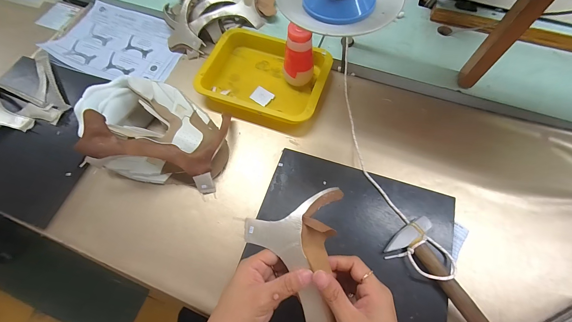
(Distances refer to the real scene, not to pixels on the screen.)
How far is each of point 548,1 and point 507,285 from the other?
0.418m

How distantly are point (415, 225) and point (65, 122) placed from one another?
2.177ft

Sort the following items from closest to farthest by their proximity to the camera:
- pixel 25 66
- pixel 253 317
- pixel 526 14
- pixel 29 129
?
pixel 253 317, pixel 526 14, pixel 29 129, pixel 25 66

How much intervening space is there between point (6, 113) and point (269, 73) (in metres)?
0.516

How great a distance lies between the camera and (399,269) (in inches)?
15.10

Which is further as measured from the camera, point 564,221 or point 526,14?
point 564,221

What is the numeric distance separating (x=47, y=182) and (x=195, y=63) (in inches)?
14.99

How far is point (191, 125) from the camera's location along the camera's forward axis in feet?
1.557

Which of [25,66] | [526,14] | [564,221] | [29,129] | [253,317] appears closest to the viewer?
[253,317]

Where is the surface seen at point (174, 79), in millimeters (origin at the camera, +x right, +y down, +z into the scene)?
(-248, -182, 563)

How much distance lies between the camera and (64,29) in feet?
2.074

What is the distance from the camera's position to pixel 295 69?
1.647ft

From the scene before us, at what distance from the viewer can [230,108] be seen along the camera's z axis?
0.532 m

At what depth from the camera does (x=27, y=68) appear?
1.823ft

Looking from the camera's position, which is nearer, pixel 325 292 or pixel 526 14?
pixel 325 292

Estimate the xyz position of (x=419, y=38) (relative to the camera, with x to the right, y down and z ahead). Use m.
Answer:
(0.302, -0.277, 0.572)

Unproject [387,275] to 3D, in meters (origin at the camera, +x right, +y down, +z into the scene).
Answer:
(0.153, 0.173, 0.380)

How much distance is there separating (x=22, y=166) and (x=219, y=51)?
444 mm

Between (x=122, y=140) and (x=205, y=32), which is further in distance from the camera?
(x=205, y=32)

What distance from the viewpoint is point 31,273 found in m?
0.980

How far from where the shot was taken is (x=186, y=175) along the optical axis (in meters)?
0.450

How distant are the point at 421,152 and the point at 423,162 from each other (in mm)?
19

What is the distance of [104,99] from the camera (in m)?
0.447
